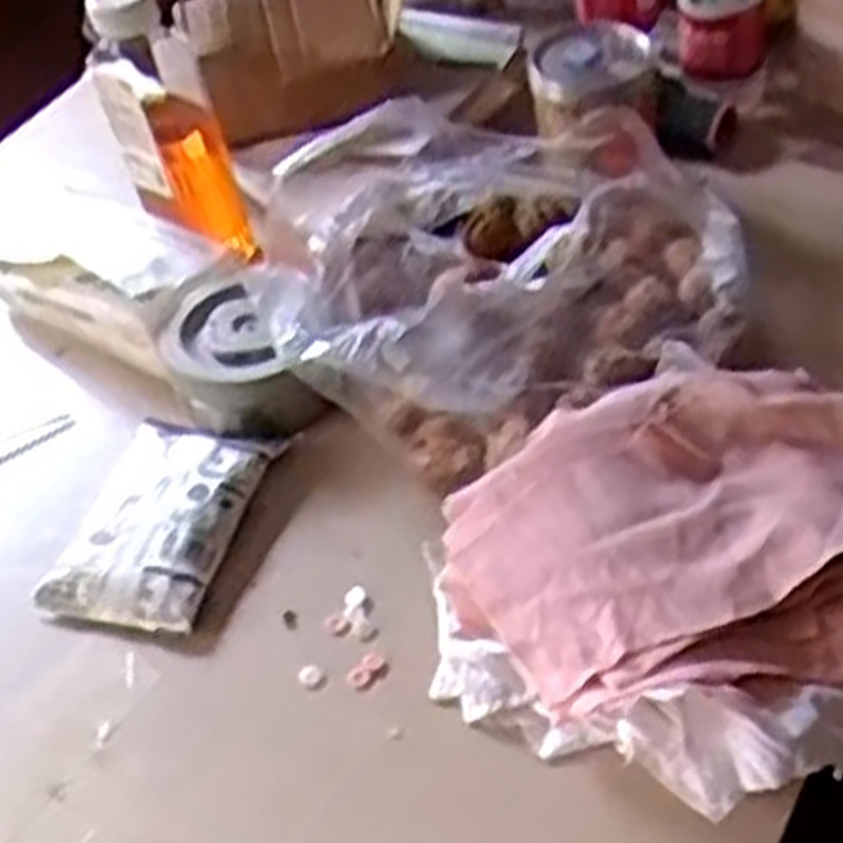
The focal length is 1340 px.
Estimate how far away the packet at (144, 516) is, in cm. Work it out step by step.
Endpoints: (34, 606), (286, 446)
Real span ~ 17.1 cm
Span in the image = sqrt((286 - 34)**2 + (606 - 446)**2) = 299 px
Distance from the camera = focal length * real span / span in the image = 1340 * 17.1 / 299 = 76.6 cm
